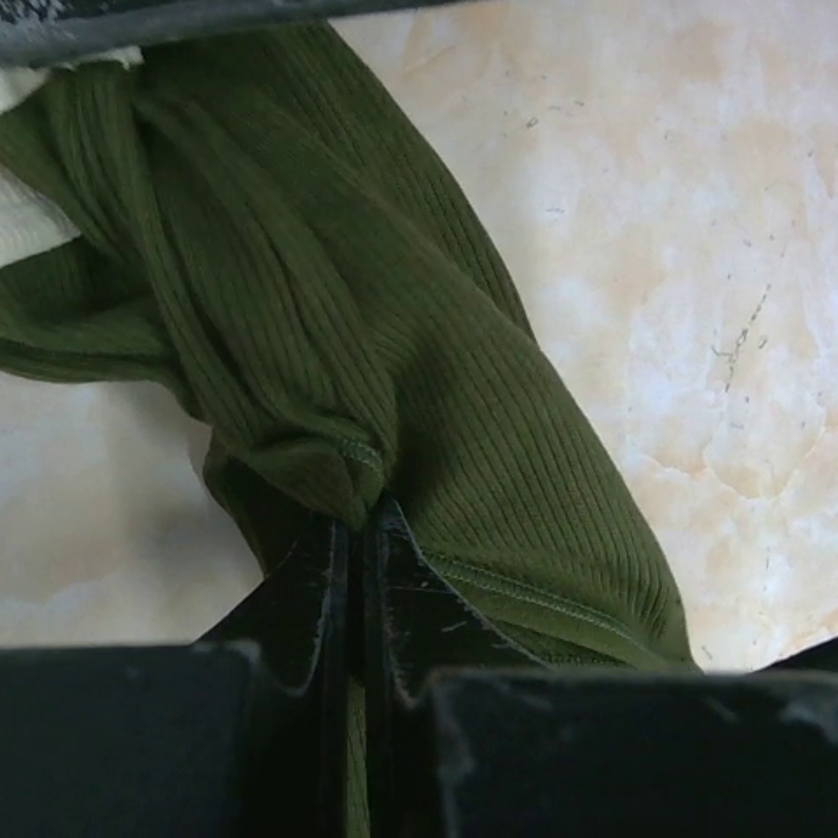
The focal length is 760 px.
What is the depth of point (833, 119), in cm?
20.9
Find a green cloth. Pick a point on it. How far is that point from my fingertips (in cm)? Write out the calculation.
Where the fingertips would meet: pixel (358, 517), depth ≈ 14.9 cm
Green cloth: pixel (281, 280), depth ≈ 13.1 cm
Ahead = object depth − fingertip depth = 13.1 − 14.9 = -1.8 cm
Right of the fingertips ≈ -1.3 cm
Down from the fingertips ≈ -4.3 cm
Straight-line distance = √(ahead² + right² + down²) = √((-1.8)² + (-1.3)² + (-4.3)²) = 4.8 cm
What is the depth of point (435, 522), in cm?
14.2
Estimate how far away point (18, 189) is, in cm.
12.1
